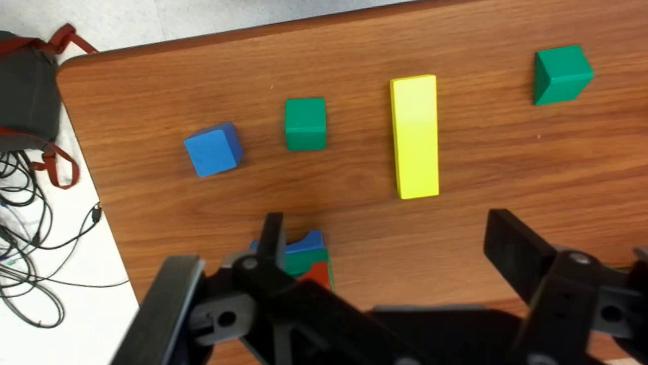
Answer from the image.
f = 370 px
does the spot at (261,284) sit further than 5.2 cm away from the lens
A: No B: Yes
B
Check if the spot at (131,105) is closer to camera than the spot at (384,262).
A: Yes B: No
A
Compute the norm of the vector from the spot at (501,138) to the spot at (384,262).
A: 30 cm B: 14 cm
B
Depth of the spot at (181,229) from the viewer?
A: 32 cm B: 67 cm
A
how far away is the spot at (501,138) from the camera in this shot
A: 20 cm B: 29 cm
B
